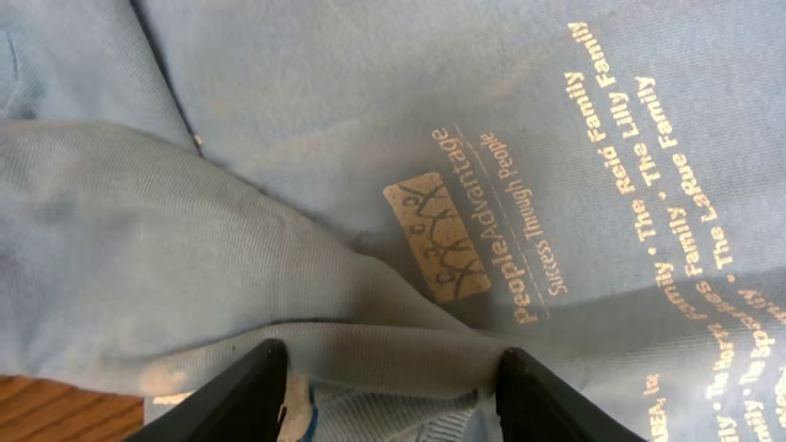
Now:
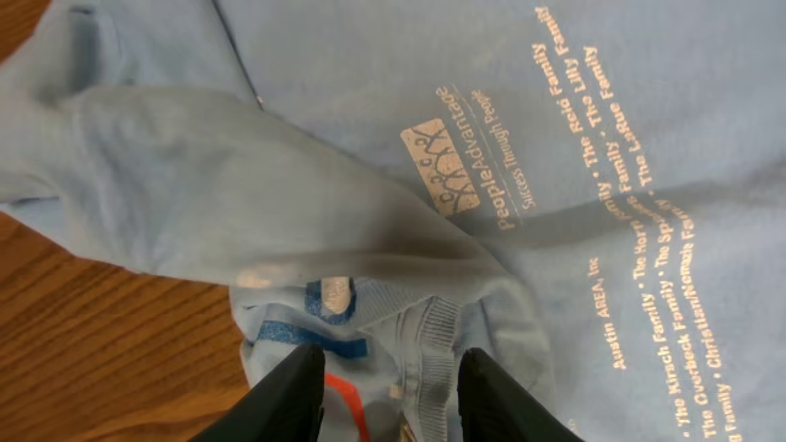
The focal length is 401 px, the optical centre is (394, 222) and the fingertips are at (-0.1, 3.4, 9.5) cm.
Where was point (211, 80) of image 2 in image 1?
[128, 113]
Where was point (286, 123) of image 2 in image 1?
[229, 173]
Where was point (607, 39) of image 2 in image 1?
[669, 67]
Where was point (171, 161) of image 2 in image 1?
[53, 223]
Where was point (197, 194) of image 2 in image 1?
[92, 268]
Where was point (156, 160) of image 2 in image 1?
[31, 221]
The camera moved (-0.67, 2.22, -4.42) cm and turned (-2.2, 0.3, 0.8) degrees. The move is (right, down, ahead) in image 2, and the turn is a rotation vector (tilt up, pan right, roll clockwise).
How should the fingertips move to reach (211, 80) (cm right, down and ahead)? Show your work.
In image 1: (128, 113)
Lens distortion: small
Corrected for the turn = (128, 113) rotated by (2.2, -0.3, -0.8) degrees = (120, 100)
Shift in x = 120 - 211 = -91 px
Pixels from centre = 120 - 394 = -274 px
Depth = (focal length * move right - pixels from centre * move ahead) / shift = (401 * (-0.67) - (-274) * (-4.42)) / (-91) = (-268.67 - 1211.08) / (-91) = -1479.75 / (-91) = 16.3 cm
Right of the camera = (x - centre x) * depth / focal length = (211 - 394) * 16.3 / 401 = -7.4 cm
Down from the camera = (y - centre y) * depth / focal length = (80 - 222) * 16.3 / 401 = -5.8 cm
Offset = (right, down, depth) - fingertips = (-7.4, -5.8, 16.3) - (-0.1, 3.4, 9.5) = (-7.3, -9.2, 6.8) cm
If I closed now, would that point be between the fingertips? no
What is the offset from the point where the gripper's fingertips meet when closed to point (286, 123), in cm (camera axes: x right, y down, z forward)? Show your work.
In image 1: (229, 173)
Lens distortion: small
Corrected for the turn = (229, 173) rotated by (2.2, -0.3, -0.8) degrees = (225, 160)
Shift in x = 225 - 286 = -61 px
Pixels from centre = 225 - 394 = -169 px
Depth = (focal length * move right - pixels from centre * move ahead) / shift = (401 * (-0.67) - (-169) * (-4.42)) / (-61) = (-268.67 - 746.98) / (-61) = -1015.65 / (-61) = 16.6 cm
Right of the camera = (x - centre x) * depth / focal length = (286 - 394) * 16.6 / 401 = -4.5 cm
Down from the camera = (y - centre y) * depth / focal length = (123 - 222) * 16.6 / 401 = -4.1 cm
Offset = (right, down, depth) - fingertips = (-4.5, -4.1, 16.6) - (-0.1, 3.4, 9.5) = (-4.4, -7.5, 7.1) cm
If I closed now, would that point be between the fingertips? no
